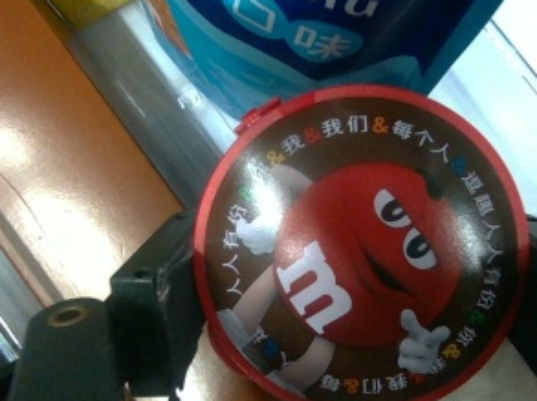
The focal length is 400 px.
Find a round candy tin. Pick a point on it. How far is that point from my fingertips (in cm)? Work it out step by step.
Where the fingertips would meet: pixel (340, 237), depth ~ 11.2 cm
Round candy tin: pixel (361, 231), depth ~ 7.7 cm
Forward = object depth - fingertip depth = 7.7 - 11.2 = -3.5 cm
Right of the fingertips ~ 0.1 cm
Down from the fingertips ~ -0.3 cm
Distance = sqrt(forward**2 + right**2 + down**2) = sqrt((-3.5)**2 + 0.1**2 + (-0.3)**2) = 3.5 cm
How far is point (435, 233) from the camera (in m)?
0.078
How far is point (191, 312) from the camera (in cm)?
7.9
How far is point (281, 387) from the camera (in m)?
0.080
